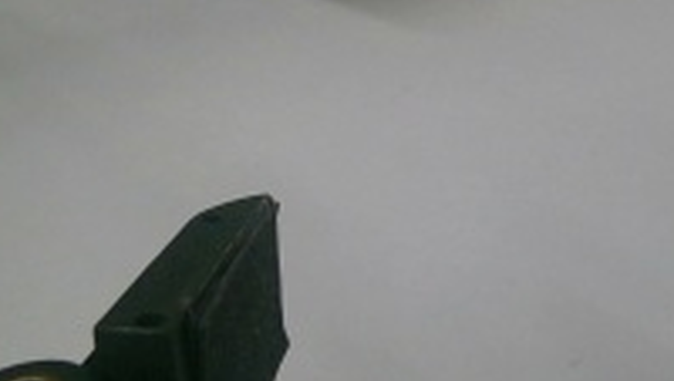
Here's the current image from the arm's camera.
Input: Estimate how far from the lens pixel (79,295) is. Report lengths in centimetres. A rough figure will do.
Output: Its depth is about 21 centimetres.
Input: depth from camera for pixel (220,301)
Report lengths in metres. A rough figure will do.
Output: The camera is 0.08 metres from pixel (220,301).
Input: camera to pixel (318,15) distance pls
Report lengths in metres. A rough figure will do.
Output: I'd estimate 0.31 metres.
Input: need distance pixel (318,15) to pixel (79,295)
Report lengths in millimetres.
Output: Straight line: 157 millimetres.
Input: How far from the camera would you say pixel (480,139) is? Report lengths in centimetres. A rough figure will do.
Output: Estimated at 23 centimetres.
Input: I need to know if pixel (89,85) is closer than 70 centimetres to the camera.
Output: Yes.
